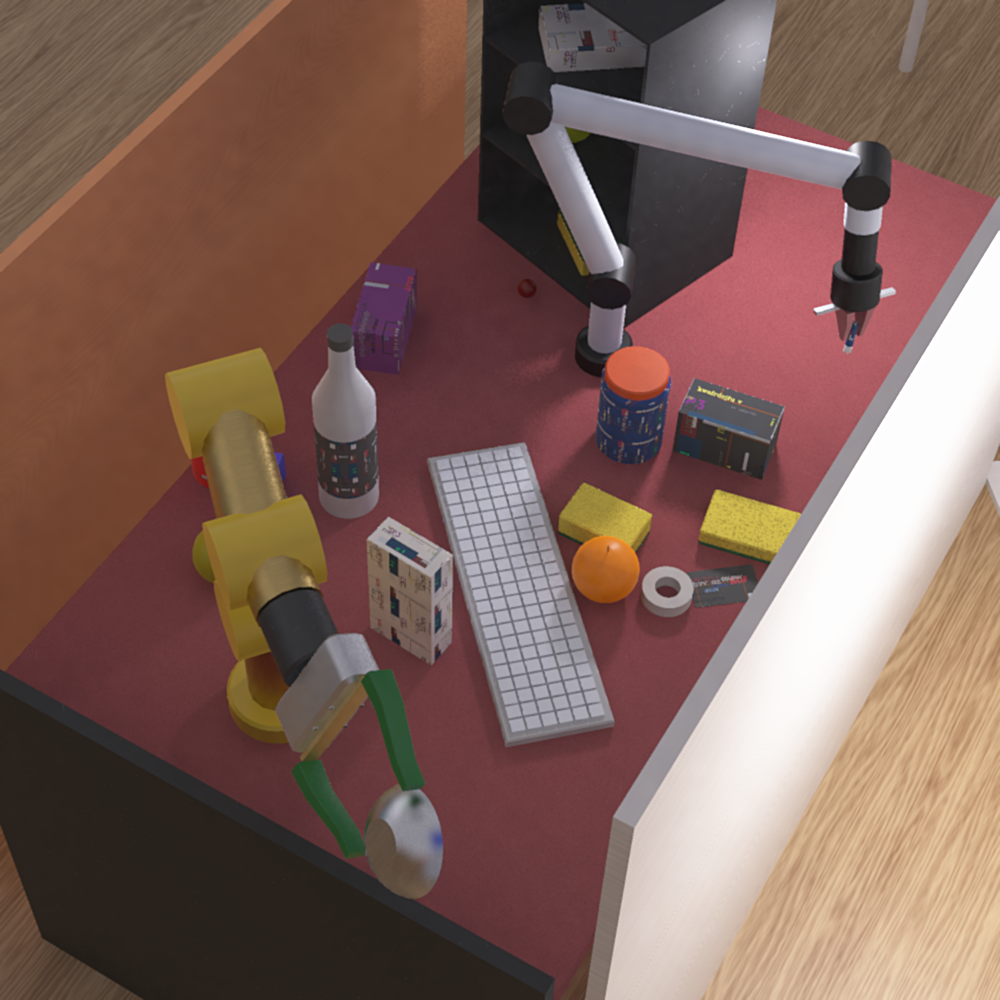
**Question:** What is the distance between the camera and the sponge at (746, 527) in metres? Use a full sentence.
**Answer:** In camera coordinates, the sponge at (746, 527) has a depth of 2.38 m.

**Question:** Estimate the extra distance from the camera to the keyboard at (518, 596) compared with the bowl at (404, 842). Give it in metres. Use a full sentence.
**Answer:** The camera's distance to the keyboard at (518, 596) is greater than its distance to the bowl at (404, 842) by 0.62 m.

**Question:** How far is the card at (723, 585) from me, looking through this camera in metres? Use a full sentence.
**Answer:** Measured from the camera, the card at (723, 585) is 2.36 m away.

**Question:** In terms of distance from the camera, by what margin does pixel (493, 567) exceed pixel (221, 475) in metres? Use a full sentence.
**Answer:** Seen from the camera, pixel (493, 567) lies further off than pixel (221, 475) by about 0.45 m.

